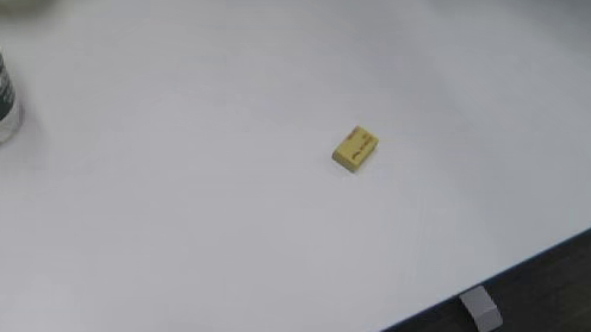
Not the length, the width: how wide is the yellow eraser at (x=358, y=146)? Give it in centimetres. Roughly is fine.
2 centimetres

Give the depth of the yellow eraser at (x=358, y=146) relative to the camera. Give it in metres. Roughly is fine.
I'd say 0.45 metres.

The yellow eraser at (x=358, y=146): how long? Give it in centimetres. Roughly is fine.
I make the yellow eraser at (x=358, y=146) about 3 centimetres.

